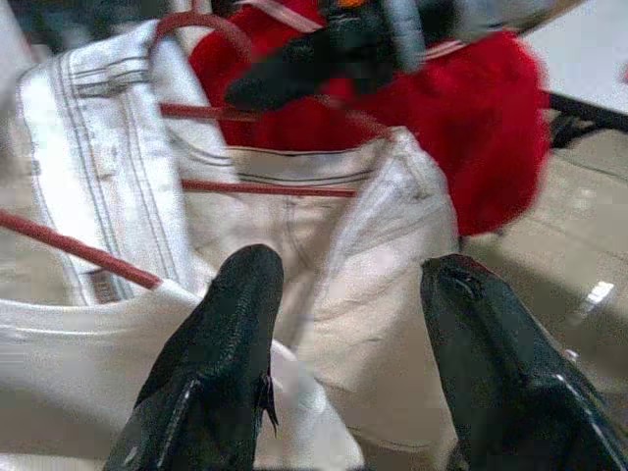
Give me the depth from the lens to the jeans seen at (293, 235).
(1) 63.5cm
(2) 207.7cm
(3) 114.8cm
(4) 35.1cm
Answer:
4
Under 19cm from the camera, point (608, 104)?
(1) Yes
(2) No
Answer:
2
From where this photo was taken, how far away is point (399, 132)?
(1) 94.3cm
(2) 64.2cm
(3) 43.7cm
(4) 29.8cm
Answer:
4
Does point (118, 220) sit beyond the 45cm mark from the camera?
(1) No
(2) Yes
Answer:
1
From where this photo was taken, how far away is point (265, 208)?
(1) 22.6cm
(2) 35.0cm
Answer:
2
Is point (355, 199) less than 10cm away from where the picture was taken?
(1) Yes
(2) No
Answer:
2
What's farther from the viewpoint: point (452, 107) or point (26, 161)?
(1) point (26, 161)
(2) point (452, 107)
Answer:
2
